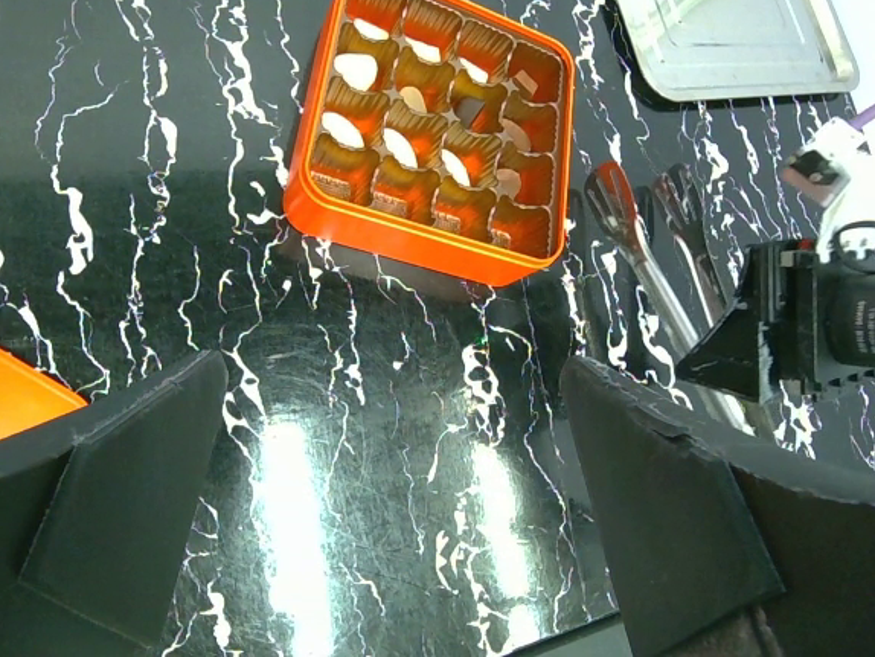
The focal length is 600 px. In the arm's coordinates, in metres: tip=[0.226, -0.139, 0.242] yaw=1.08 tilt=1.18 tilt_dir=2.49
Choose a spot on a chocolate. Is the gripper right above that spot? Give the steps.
Chocolate: pixel (355, 72)
Where the gripper would land: (253, 427)
Error right in the picture ~ 0.045 m
Error up in the picture ~ 0.239 m
Picture right, in the arm's axes = (cos(yaw), sin(yaw)) = (cos(1.08), sin(1.08)) = (0.471, 0.882)
Picture up, in the arm's axes = (-sin(yaw), cos(yaw)) = (-0.882, 0.471)
Move = error right * picture right + error up * picture up = 0.045 * (0.471, 0.882) + 0.239 * (-0.882, 0.471) = (-0.190, 0.152) m
Target = tip + move = (0.226, -0.139) + (-0.190, 0.152) = (0.036, 0.013) m
Distance to move = sqrt((-0.190)**2 + 0.152**2) = 0.243 m
Lined up (within 0.02 m)? 0.243 >= 0.02, so no
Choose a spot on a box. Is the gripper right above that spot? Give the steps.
Box: pixel (430, 246)
Where the gripper would land: (253, 427)
Error right in the picture ~ 0.097 m
Error up in the picture ~ 0.115 m
Picture right, in the arm's axes = (cos(yaw), sin(yaw)) = (cos(1.08), sin(1.08)) = (0.471, 0.882)
Picture up, in the arm's axes = (-sin(yaw), cos(yaw)) = (-0.882, 0.471)
Move = error right * picture right + error up * picture up = 0.097 * (0.471, 0.882) + 0.115 * (-0.882, 0.471) = (-0.056, 0.140) m
Target = tip + move = (0.226, -0.139) + (-0.056, 0.140) = (0.170, 0.001) m
Distance to move = sqrt((-0.056)**2 + 0.140**2) = 0.151 m
Lined up (within 0.02 m)? 0.151 >= 0.02, so no
